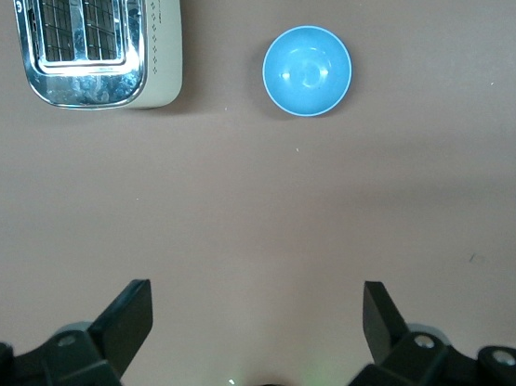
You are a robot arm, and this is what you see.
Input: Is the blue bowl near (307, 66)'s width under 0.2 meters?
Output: yes
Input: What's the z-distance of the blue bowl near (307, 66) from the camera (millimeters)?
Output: about 580 millimeters
